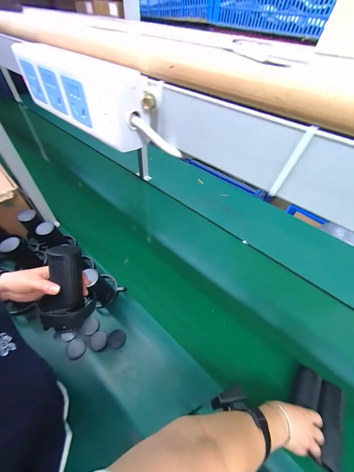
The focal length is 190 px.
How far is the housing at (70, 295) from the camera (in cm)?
35.4
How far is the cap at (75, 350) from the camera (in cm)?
52.3
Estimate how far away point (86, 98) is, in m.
0.159
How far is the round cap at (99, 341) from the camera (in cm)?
53.5
